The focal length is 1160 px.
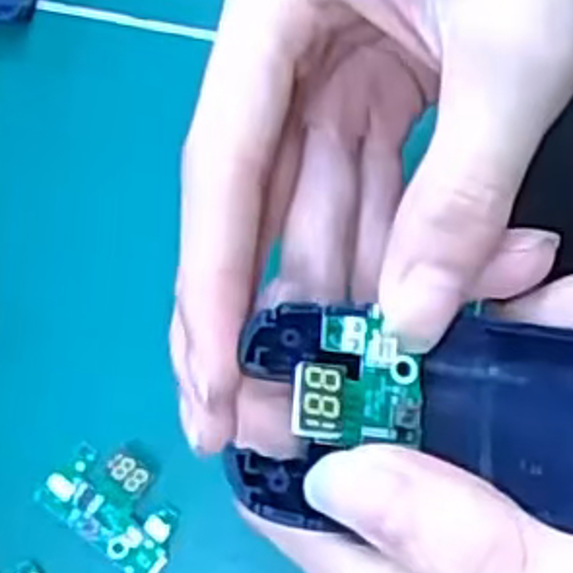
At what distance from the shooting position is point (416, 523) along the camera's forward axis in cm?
20.1

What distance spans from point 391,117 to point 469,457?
7.7 cm

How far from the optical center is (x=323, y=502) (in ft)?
0.680

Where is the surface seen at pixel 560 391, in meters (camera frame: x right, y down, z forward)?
(0.056, 0.021, 0.237)

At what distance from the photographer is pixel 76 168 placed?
354 mm

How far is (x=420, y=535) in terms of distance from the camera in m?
0.200

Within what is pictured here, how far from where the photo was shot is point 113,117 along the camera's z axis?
0.356m

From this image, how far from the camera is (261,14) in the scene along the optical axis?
0.217 meters

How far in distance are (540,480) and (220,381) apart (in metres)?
0.068

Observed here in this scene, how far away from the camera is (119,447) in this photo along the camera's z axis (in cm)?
33.7

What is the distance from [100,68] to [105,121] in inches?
0.65

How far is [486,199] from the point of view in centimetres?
21.3

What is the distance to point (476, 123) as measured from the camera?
0.211 m

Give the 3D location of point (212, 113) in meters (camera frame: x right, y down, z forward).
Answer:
(-0.014, -0.033, 0.218)

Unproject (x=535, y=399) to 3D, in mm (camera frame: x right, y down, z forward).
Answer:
(50, 23, 236)
